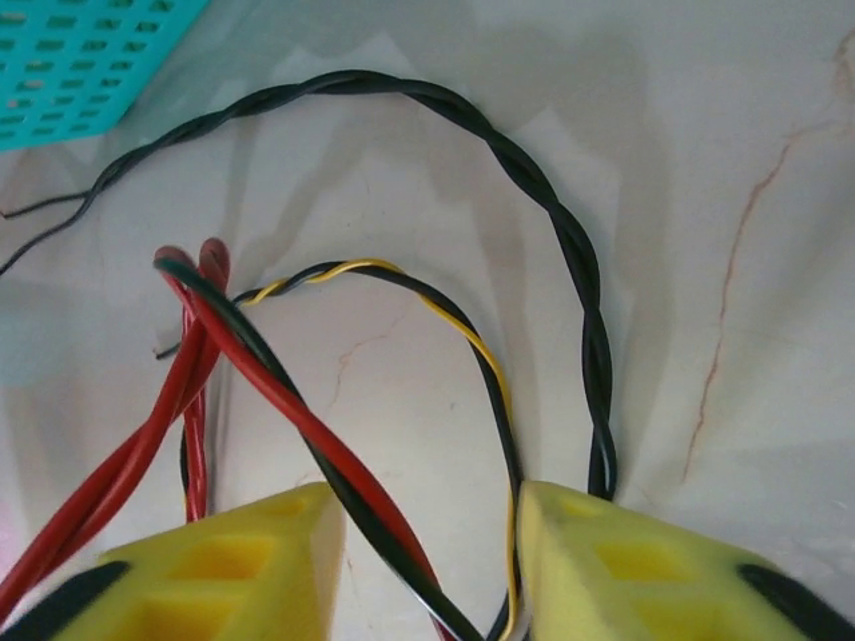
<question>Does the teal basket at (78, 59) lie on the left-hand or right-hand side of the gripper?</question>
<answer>Pretty sure it's left.</answer>
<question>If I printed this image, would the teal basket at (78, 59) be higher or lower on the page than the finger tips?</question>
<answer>The teal basket at (78, 59) is higher in the image.</answer>
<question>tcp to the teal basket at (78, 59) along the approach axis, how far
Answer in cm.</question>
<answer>10.9cm in the pointing direction.</answer>
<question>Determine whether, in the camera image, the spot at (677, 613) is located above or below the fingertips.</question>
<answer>The spot at (677, 613) appears below the fingertips in the camera image.</answer>
